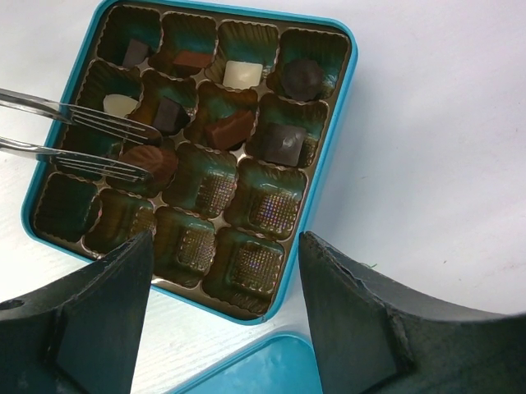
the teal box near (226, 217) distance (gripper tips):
7.1 cm
